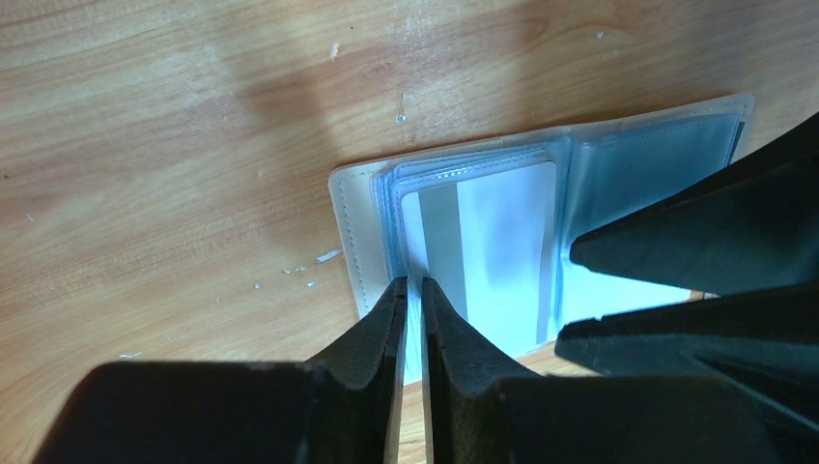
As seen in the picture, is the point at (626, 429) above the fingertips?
no
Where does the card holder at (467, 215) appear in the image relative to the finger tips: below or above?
above
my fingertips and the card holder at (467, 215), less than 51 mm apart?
yes
